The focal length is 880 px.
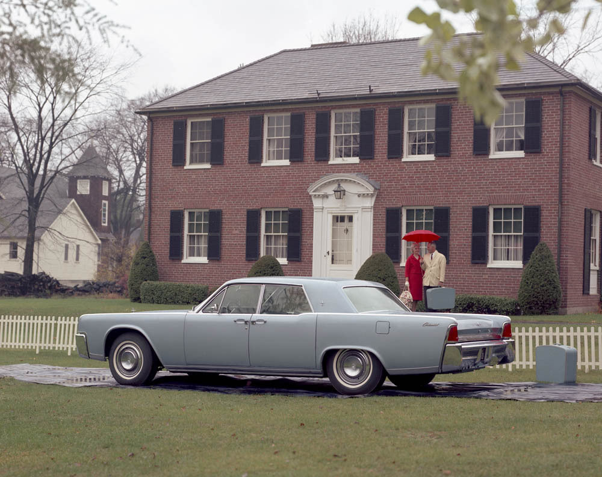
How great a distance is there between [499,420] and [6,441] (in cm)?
447

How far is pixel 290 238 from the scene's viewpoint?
27.3 metres

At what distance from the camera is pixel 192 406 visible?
9.43 metres

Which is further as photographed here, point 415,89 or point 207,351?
point 415,89

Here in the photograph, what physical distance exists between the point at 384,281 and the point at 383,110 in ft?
18.9

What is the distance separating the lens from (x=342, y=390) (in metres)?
10.2

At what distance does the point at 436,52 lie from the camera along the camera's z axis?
3.61m

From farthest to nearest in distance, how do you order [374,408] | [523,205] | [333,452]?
[523,205] → [374,408] → [333,452]

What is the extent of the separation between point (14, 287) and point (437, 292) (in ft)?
87.9

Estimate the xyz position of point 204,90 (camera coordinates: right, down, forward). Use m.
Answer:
(-3.29, -5.05, 30.03)

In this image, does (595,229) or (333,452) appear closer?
(333,452)

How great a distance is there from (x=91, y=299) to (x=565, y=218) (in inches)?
677

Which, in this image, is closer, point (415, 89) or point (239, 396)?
point (239, 396)

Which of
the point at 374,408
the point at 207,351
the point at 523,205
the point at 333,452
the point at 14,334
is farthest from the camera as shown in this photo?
the point at 523,205

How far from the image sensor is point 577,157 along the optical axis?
80.8 feet

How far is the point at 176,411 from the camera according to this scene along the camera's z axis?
907 cm

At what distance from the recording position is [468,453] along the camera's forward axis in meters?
6.77

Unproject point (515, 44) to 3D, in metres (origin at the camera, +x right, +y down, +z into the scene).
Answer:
(0.82, -0.74, 3.38)

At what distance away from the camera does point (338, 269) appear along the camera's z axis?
1054 inches

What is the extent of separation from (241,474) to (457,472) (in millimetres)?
1529

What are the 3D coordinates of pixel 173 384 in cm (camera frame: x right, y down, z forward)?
(-170, 194, 1171)

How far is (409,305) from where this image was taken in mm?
16516

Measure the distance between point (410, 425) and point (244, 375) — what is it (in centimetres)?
407
